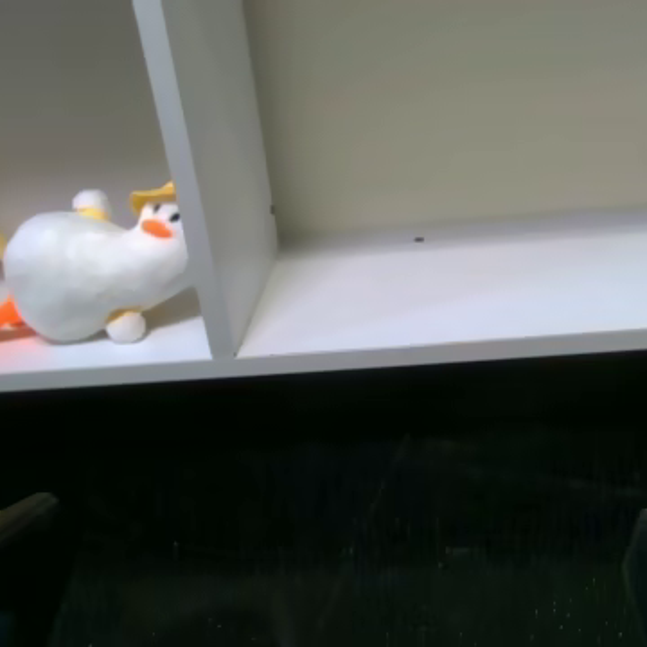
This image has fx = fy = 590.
Can you tell how far the white plush duck is from the camera? Answer in a sentence. -> I'd say 32.3 centimeters.
In the wrist camera's image, what's the vertical gap between the white divider at pixel (194, 38) and the gripper's pointing direction? Tell me briefly. -> Roughly 6.3 centimeters up.
What is the remaining forward travel for the fingers to reach the white divider at pixel (194, 38)? Tell me briefly. -> 24.8 centimeters forward.
Would the gripper have to move left or right to meet the white divider at pixel (194, 38)? Tell me briefly. -> Left, that's it.
From the wrist camera, does the white plush duck show up left or right of the gripper? Answer in a sentence. -> For the white plush duck, it's left.
